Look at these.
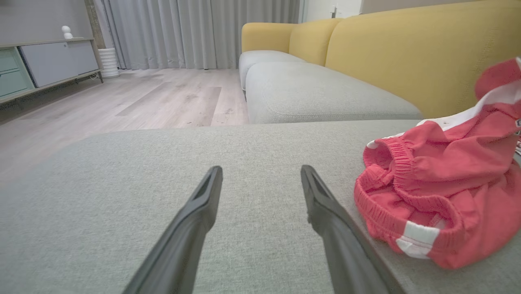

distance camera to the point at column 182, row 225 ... 2.7 in
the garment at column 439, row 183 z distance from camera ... 7.4 in
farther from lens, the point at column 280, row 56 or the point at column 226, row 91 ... the point at column 226, row 91
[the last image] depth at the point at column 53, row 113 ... 58.2 in
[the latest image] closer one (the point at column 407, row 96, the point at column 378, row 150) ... the point at column 378, row 150
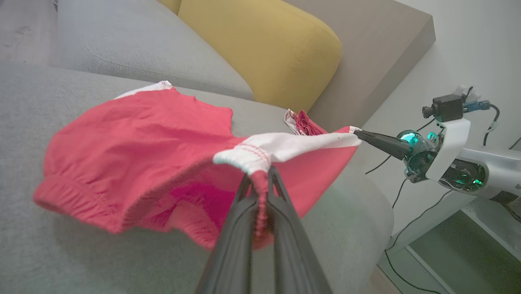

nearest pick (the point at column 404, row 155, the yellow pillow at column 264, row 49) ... the point at column 404, row 155
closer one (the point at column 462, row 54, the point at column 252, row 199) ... the point at column 252, row 199
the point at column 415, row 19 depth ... 28.6 in
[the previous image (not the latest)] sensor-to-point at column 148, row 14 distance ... 114.5 in
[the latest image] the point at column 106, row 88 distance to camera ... 11.4 in
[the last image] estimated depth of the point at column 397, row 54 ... 30.6 in
